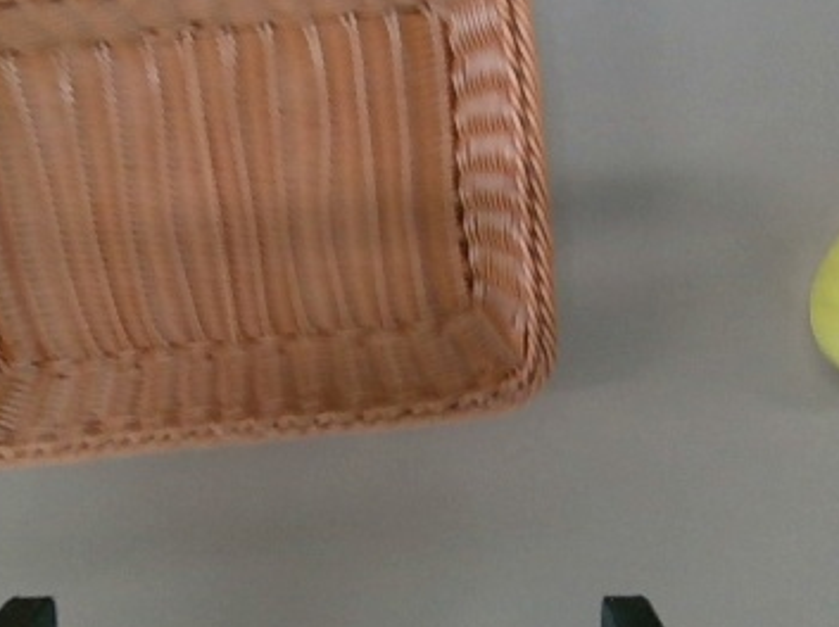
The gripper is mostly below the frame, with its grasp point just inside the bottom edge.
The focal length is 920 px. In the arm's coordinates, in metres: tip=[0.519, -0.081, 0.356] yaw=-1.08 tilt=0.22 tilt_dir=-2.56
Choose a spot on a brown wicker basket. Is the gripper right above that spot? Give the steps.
Brown wicker basket: pixel (179, 198)
Going straight down, the gripper lands at: (356, 190)
Gap right in the image ≈ -0.096 m
Gap up in the image ≈ -0.001 m
Image right, in the arm's axes = (cos(yaw), sin(yaw)) = (cos(-1.08), sin(-1.08)) = (0.471, -0.882)
Image up, in the arm's axes = (-sin(yaw), cos(yaw)) = (0.882, 0.471)
Move = gap right × image right + gap up × image up = -0.096 × (0.471, -0.882) + (-0.001) × (0.882, 0.471) = (-0.046, 0.084) m
New position = tip + move = (0.519, -0.081) + (-0.046, 0.084) = (0.473, 0.003) m
Length of the move = √((-0.046)² + 0.084²) = 0.096 m
Lined up (within 0.02 m)? 0.096 ≥ 0.02, so no
